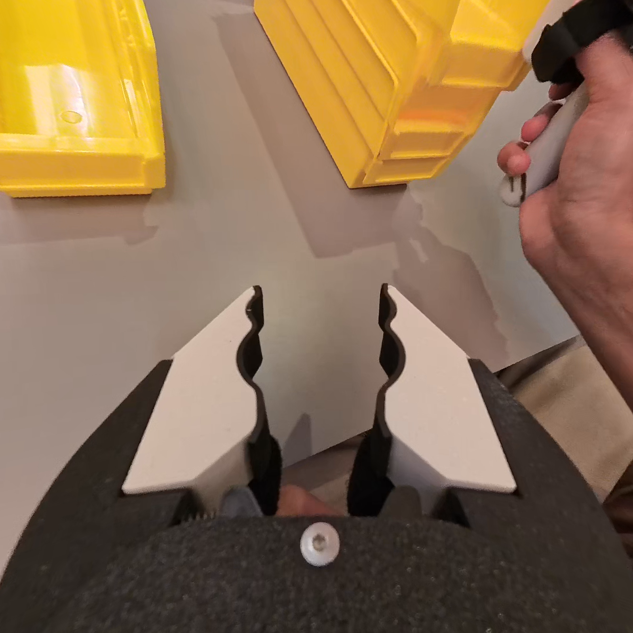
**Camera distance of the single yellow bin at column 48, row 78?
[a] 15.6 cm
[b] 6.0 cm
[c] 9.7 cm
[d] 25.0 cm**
d

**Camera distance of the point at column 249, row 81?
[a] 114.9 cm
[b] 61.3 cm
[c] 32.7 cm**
c

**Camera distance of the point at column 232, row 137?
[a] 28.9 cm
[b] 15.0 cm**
a

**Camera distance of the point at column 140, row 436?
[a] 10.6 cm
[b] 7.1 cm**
b

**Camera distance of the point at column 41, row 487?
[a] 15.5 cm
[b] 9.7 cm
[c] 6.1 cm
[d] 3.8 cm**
a

